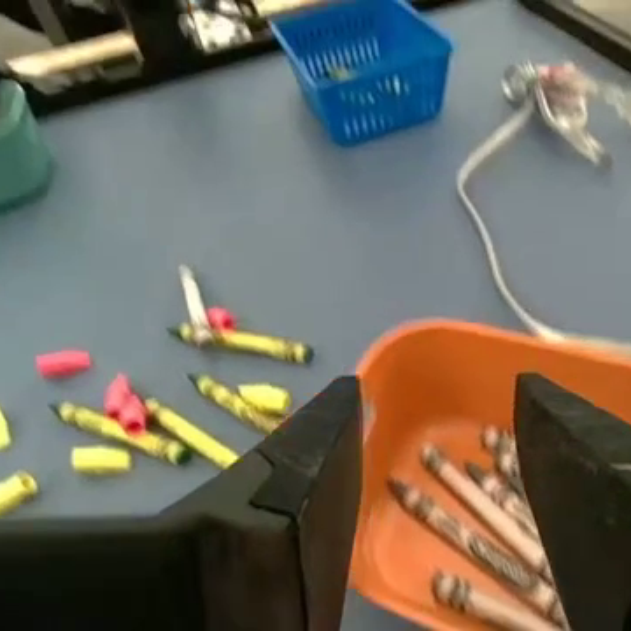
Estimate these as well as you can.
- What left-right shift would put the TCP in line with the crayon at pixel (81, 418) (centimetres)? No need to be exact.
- left by 16 cm
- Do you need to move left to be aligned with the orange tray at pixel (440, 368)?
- no
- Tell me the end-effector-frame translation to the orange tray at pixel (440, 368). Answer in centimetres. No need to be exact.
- right by 1 cm, down by 5 cm and forward by 12 cm
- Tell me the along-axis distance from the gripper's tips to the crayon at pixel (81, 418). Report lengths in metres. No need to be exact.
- roughly 0.16 m
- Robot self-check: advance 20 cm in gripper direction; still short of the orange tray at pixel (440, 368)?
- no
